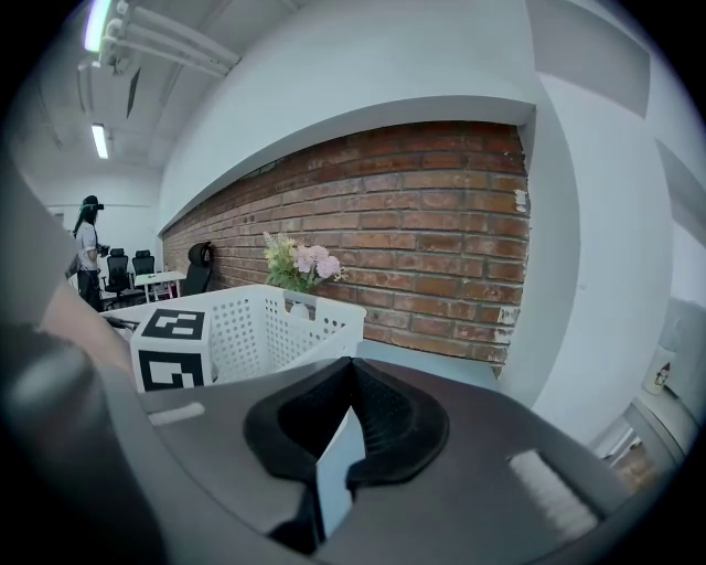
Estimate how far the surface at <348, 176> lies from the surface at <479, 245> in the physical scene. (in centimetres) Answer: About 44.0 cm.
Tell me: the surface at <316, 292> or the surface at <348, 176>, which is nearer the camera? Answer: The surface at <348, 176>.
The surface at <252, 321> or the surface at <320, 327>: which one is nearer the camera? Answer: The surface at <320, 327>.
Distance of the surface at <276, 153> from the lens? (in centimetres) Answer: About 52.2 cm.
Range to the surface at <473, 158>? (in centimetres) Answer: About 33.2 cm.
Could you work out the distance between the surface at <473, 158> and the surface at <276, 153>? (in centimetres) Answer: About 66.3 cm.
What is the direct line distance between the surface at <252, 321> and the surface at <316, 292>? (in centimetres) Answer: About 30.7 cm.
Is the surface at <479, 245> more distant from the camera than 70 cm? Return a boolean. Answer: False
